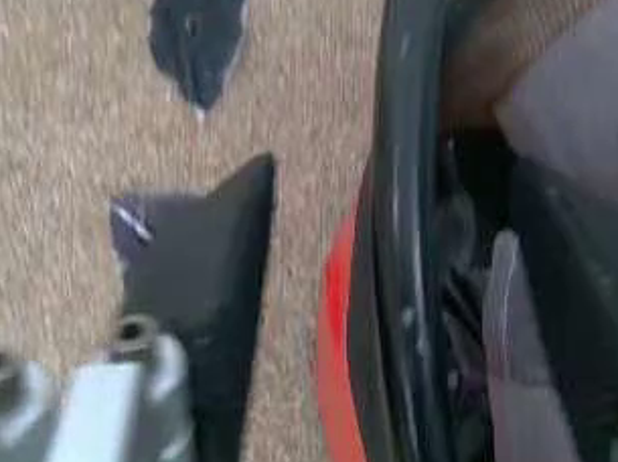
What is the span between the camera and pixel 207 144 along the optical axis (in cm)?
35.2

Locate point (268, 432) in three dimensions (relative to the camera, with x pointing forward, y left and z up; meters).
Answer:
(0.332, 0.019, -0.075)

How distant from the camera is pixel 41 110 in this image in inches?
13.45

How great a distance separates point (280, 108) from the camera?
0.36 metres

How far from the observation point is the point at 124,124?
34.7 centimetres

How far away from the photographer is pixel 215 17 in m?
0.36

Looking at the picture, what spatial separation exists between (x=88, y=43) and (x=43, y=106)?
34 millimetres

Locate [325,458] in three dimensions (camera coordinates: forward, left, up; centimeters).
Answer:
(33.6, -0.9, -8.6)

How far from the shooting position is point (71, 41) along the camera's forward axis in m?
0.35

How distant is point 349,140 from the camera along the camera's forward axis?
364 millimetres

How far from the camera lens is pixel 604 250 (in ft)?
0.35

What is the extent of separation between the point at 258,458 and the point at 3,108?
184 mm

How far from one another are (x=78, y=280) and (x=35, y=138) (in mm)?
59

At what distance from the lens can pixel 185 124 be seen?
0.35 meters

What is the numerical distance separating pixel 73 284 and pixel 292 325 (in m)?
0.11

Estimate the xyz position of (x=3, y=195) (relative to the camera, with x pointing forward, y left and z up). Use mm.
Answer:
(332, 149, 13)

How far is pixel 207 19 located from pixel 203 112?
0.04 metres

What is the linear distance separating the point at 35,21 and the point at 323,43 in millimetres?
152
